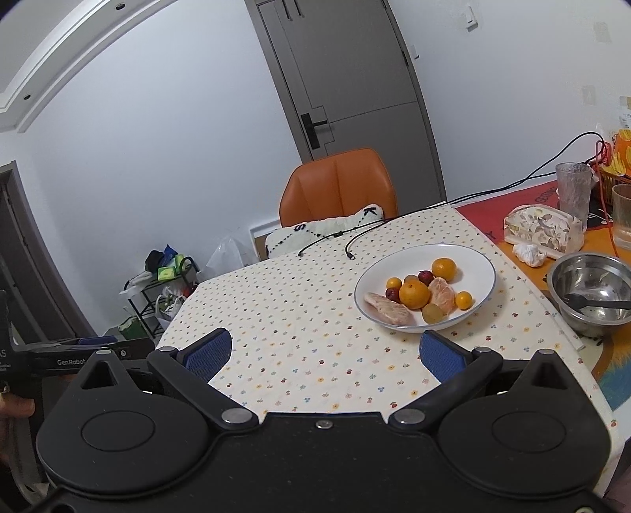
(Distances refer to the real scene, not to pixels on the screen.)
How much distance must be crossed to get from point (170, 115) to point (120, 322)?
1950 millimetres

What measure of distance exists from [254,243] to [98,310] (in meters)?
1.866

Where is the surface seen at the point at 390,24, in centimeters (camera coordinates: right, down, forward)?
(42.2, -153.2, 142.2)

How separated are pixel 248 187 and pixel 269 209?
0.692 ft

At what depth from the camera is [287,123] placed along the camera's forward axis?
1714 millimetres

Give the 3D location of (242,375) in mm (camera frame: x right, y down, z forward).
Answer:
(-121, 167, 399)

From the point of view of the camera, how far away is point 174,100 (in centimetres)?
158.8

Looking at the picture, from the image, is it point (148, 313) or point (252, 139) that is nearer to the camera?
point (252, 139)

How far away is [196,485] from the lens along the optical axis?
0.035m

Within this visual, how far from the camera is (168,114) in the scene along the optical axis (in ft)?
5.323

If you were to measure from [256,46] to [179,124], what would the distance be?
2.396 feet

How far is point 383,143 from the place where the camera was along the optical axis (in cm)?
177.3

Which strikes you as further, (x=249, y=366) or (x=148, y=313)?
(x=148, y=313)

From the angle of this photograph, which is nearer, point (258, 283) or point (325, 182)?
point (258, 283)

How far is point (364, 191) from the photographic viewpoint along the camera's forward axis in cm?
106.3

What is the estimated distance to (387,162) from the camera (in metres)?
1.827

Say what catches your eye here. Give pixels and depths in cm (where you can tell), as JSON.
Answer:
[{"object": "steel bowl", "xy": [592, 292]}, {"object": "white plate", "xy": [481, 263], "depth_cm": 39.3}]

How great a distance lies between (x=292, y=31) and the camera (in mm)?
1435
